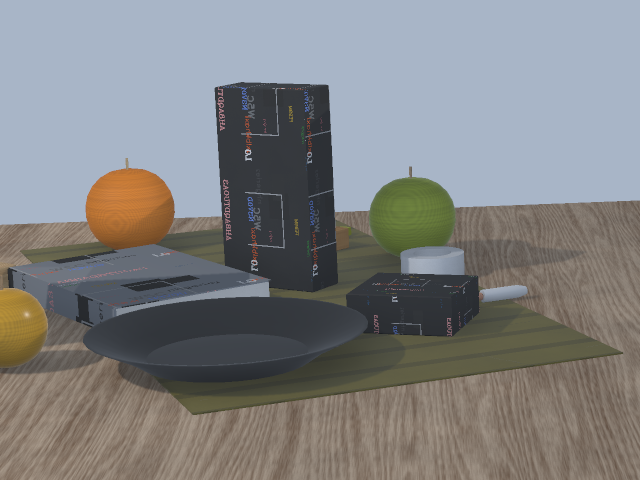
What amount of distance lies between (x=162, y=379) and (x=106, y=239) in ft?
1.465

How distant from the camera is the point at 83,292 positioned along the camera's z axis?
4.810 feet

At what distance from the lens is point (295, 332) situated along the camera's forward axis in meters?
1.372

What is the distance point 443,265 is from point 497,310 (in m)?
0.119

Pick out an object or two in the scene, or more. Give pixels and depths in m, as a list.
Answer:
- box (277, 183): 1.530 m
- plate (225, 337): 1.379 m

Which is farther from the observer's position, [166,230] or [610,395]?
[166,230]

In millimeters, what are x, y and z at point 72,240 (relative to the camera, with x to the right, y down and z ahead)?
(-239, 0, 1809)

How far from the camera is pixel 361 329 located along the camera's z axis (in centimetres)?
130.7

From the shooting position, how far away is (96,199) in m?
1.708

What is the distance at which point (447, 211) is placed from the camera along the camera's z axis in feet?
5.320

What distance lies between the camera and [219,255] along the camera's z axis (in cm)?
169.8

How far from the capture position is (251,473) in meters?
1.079

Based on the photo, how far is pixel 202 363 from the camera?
130.8cm

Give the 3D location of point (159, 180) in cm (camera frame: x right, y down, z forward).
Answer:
(-14.8, -5.5, 172.5)

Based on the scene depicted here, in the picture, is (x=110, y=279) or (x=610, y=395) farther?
(x=110, y=279)

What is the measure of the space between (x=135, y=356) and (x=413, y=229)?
1.198 ft

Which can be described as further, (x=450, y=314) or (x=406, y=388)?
(x=450, y=314)

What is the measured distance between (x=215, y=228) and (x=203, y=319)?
1.440ft
